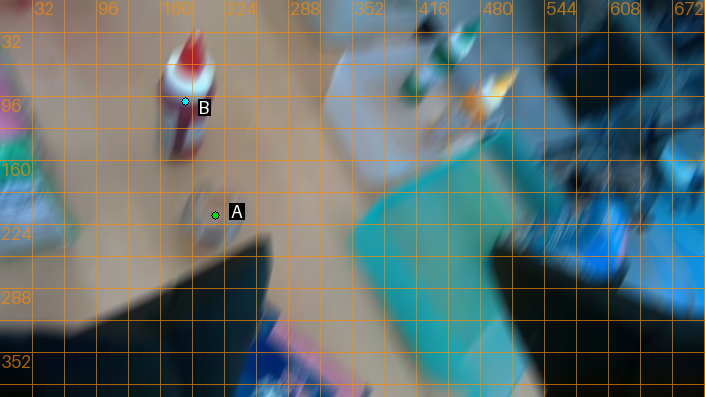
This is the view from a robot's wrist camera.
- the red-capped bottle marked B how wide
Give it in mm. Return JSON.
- {"value_mm": 34}
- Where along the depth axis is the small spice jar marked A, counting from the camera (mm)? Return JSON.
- {"value_mm": 236}
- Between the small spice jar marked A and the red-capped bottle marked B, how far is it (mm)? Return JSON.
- {"value_mm": 77}
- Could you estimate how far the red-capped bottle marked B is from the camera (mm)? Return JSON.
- {"value_mm": 232}
